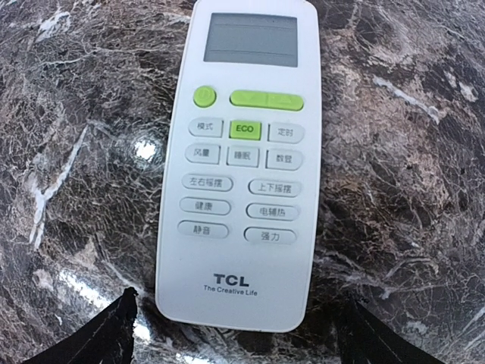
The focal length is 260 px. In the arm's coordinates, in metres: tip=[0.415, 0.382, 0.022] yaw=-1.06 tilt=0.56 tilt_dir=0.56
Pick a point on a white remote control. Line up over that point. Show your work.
White remote control: pixel (241, 189)
Where the gripper would land: (236, 314)
Gap right in the picture ≈ 0.002 m
Gap up in the picture ≈ 0.049 m
Picture right, in the arm's axes = (cos(yaw), sin(yaw)) = (cos(-1.06), sin(-1.06)) = (0.489, -0.872)
Picture up, in the arm's axes = (-sin(yaw), cos(yaw)) = (0.872, 0.489)
Move = gap right * picture right + gap up * picture up = 0.002 * (0.489, -0.872) + 0.049 * (0.872, 0.489) = (0.044, 0.022) m
Target = tip + move = (0.415, 0.382) + (0.044, 0.022) = (0.459, 0.404) m
Distance to move = sqrt(0.044^2 + 0.022^2) = 0.049 m
Lined up before the move (within 0.02 m)? 0.049 >= 0.02, so no
